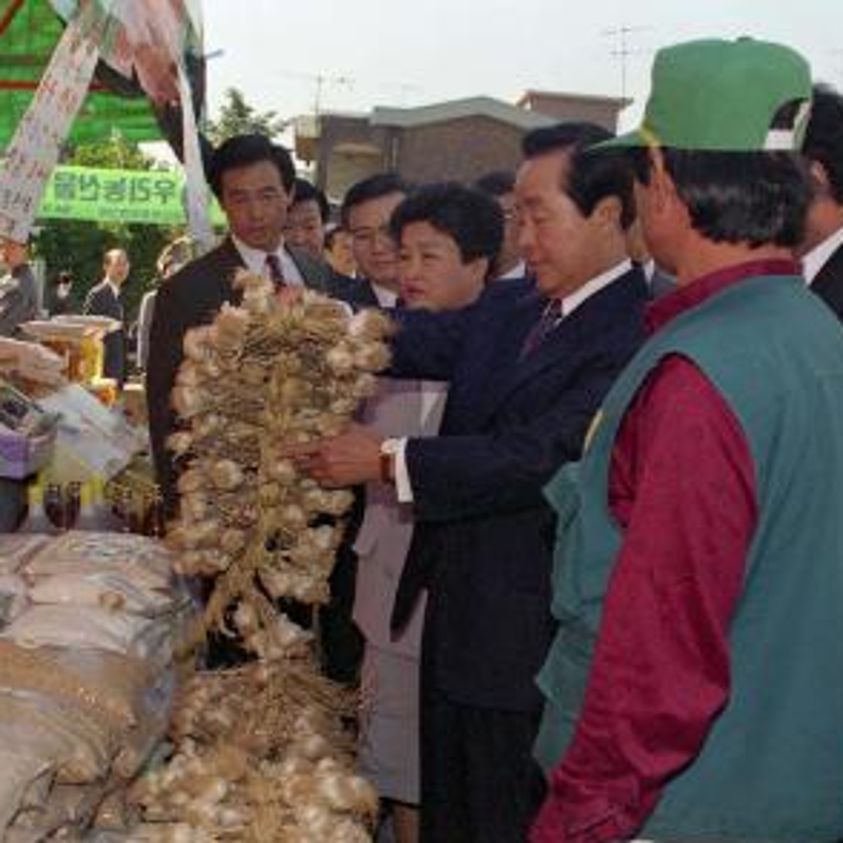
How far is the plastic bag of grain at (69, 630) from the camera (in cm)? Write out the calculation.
Edges: (6, 625), (152, 641)
Real size ≈ 35.7 cm
Apparent size = √((152 − 6)² + (641 − 625)²) = 147 px
Focal length ≈ 1350 px
Distance = focal length × real size / apparent size = 1350 × 35.7 / 147 = 327.9 cm
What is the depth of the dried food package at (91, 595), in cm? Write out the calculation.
Edges: (29, 585), (173, 600)
Real size ≈ 37.8 cm
Apparent size = √((173 − 29)² + (600 − 585)²) = 145 px
Distance = focal length × real size / apparent size = 1350 × 37.8 / 145 = 351.9 cm
